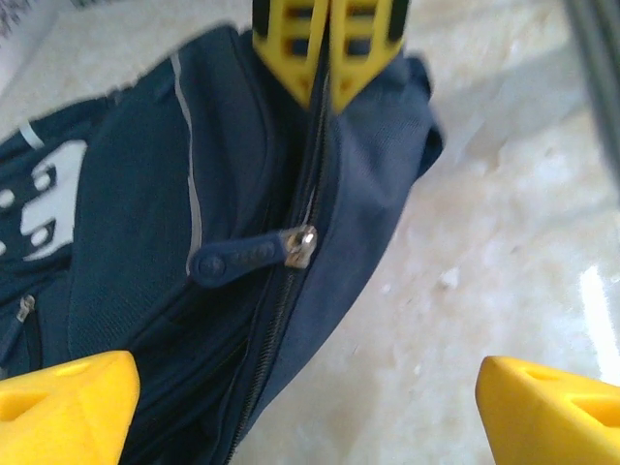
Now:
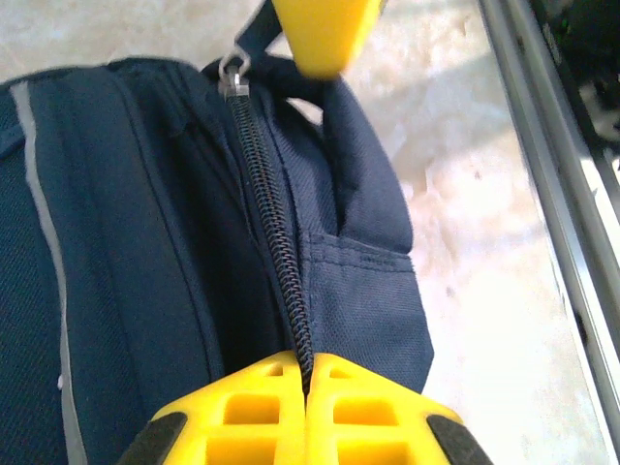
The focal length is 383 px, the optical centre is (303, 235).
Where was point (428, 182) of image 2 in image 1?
[501, 159]
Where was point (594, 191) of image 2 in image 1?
out of view
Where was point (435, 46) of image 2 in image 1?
[514, 41]
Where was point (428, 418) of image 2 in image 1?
on the gripper
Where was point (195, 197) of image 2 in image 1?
hidden
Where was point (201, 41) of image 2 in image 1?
hidden
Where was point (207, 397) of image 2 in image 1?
on the gripper
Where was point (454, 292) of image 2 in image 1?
[520, 249]
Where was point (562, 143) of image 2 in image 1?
out of view
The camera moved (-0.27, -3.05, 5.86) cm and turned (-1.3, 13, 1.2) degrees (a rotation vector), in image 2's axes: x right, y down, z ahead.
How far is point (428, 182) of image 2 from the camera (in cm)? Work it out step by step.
In image 1: (501, 159)
Lens distortion: small
Corrected for the turn = (501, 159) rotated by (1.3, -13, -1.2) degrees = (400, 154)
Shift in x = 400 - 428 = -28 px
Pixels from centre = 400 - 303 = 97 px
Depth = (focal length * move right - pixels from centre * move ahead) / shift = (383 * (-0.27) - 97 * 5.86) / (-28) = (-103.41 - 568.42) / (-28) = -671.83 / (-28) = 24.0 cm
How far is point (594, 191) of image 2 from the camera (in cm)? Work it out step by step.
In image 1: out of view, so can't triangulate
Depth by eye ≈ 23.6 cm
